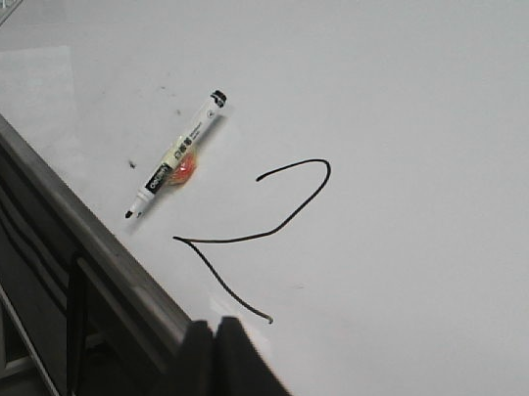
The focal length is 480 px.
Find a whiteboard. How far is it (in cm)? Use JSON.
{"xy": [390, 286], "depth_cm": 29.6}
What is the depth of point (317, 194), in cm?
34.9
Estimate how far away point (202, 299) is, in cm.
35.9
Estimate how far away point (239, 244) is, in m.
0.36
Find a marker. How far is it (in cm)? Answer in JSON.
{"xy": [203, 119], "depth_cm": 41.3}
